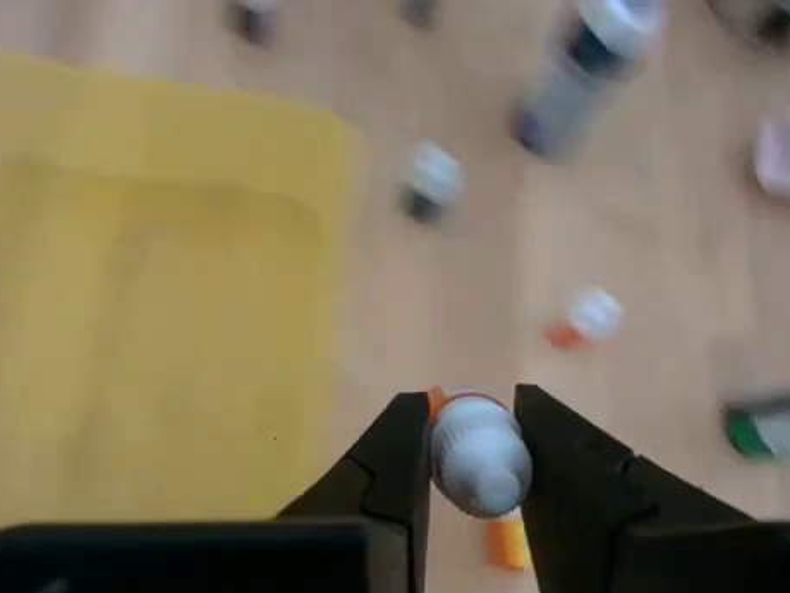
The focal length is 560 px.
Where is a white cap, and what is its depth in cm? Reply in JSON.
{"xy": [480, 454], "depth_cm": 8.3}
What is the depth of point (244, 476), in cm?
23.3
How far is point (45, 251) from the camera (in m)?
0.244
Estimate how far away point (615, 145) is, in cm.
32.3
